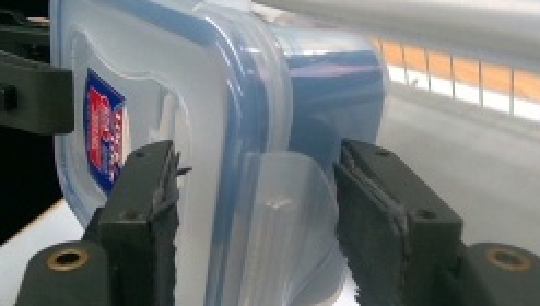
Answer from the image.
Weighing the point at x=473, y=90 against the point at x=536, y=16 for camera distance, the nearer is the point at x=536, y=16.
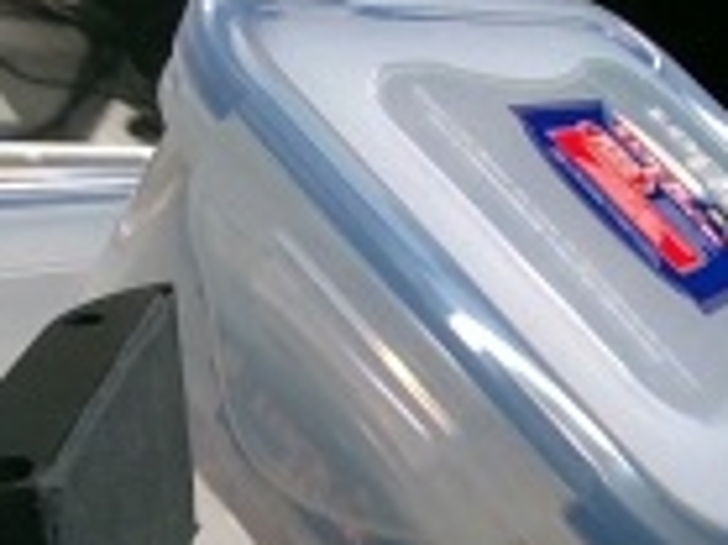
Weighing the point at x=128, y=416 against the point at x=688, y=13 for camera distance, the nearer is the point at x=128, y=416.
